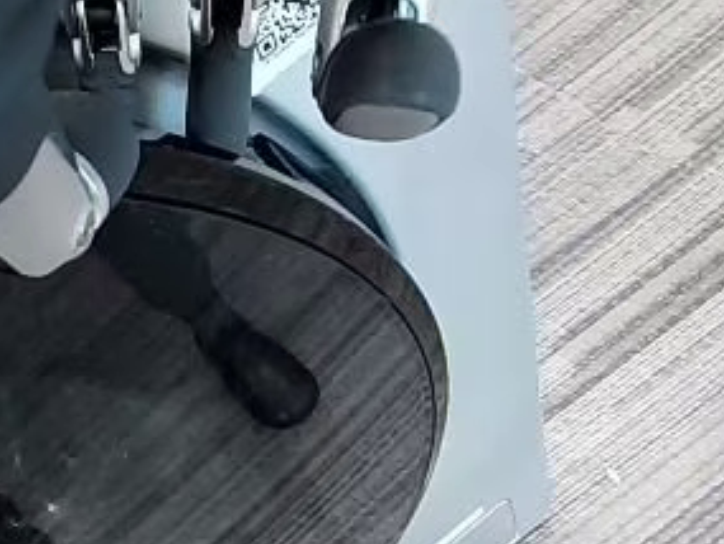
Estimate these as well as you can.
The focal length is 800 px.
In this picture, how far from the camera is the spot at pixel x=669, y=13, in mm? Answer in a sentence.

That's 800 millimeters.

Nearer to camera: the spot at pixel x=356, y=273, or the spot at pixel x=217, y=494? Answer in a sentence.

That's the spot at pixel x=356, y=273.

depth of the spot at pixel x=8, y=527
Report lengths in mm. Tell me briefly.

Maybe 226 millimeters.

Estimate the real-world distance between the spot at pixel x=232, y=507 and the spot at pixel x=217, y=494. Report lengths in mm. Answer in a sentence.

I'd say 12 millimeters.

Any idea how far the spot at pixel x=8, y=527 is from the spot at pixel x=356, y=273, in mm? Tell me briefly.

131 millimeters

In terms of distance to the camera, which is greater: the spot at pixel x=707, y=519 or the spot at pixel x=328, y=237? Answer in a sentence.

The spot at pixel x=707, y=519 sits farther back.

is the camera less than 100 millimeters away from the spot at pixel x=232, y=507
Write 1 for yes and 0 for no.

0

